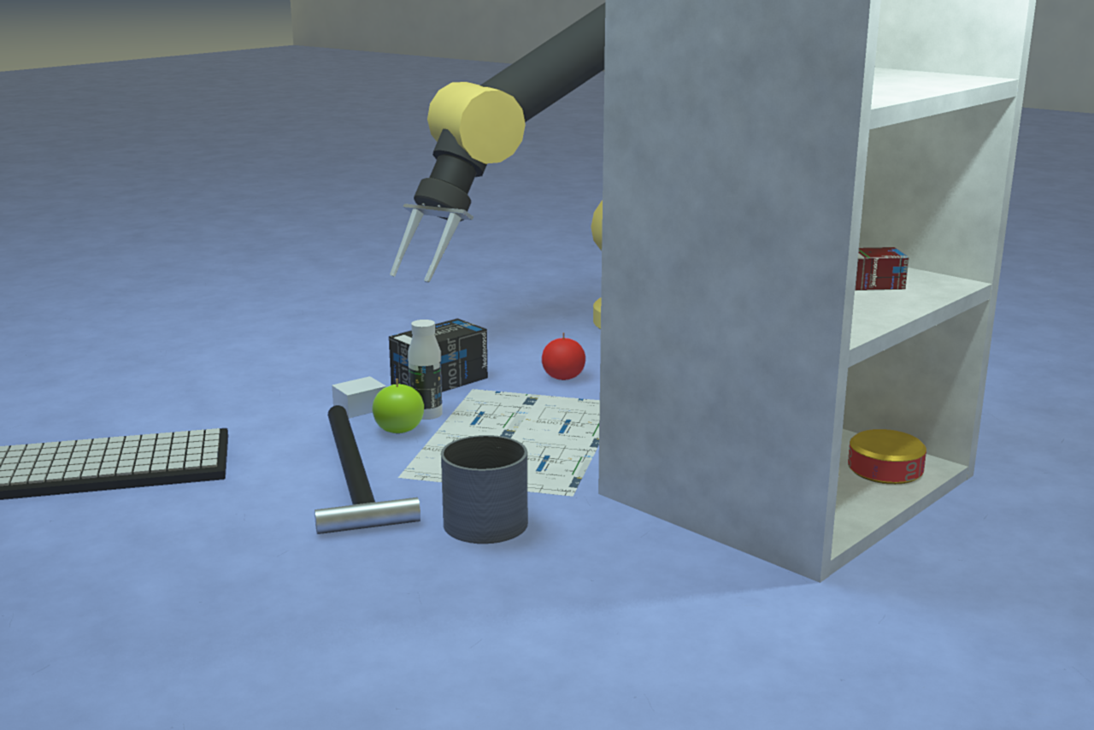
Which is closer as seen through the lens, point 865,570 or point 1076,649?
point 1076,649

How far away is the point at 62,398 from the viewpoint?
164.9cm

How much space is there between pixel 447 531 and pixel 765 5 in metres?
0.62

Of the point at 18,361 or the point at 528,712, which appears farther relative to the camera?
the point at 18,361

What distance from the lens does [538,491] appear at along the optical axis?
1375 millimetres

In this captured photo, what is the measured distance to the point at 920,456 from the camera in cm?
134.7

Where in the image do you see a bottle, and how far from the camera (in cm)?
(426, 367), 155.2 cm

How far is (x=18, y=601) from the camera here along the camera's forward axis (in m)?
1.15

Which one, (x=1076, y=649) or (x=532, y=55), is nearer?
(x=1076, y=649)

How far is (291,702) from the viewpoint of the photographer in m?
1.00

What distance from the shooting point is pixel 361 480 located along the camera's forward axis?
134.3 centimetres

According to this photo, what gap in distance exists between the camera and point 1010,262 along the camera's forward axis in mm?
2314

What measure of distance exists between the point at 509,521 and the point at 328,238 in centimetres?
137.6

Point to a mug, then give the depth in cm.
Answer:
(485, 491), 123.7 cm

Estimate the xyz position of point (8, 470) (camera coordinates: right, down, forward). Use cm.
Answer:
(-62.1, 12.2, 138.9)

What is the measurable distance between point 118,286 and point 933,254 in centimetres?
145.3

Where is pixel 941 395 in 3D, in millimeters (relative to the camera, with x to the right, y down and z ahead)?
(458, 35, 1397)

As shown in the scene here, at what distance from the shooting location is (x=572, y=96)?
182.51 inches

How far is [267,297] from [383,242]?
16.50 inches
